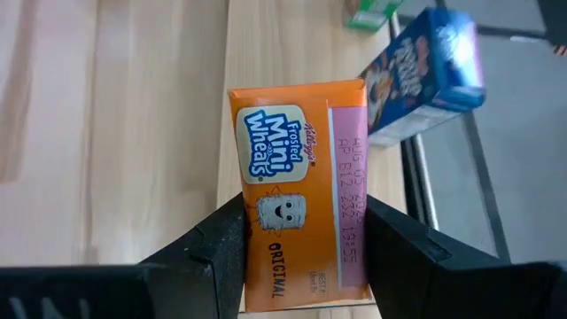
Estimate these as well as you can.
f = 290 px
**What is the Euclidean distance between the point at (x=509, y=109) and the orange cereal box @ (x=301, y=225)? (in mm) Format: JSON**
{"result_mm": 1990}

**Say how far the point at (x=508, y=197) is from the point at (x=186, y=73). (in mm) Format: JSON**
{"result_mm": 1724}

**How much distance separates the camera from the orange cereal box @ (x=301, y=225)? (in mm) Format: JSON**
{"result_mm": 87}

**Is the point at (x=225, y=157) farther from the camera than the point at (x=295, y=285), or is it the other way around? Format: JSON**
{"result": "point at (x=225, y=157)"}

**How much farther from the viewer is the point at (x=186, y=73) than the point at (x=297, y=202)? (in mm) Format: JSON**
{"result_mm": 240}

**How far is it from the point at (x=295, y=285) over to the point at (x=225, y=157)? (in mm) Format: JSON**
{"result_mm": 197}

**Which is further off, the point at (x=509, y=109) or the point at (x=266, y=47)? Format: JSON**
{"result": "point at (x=509, y=109)"}

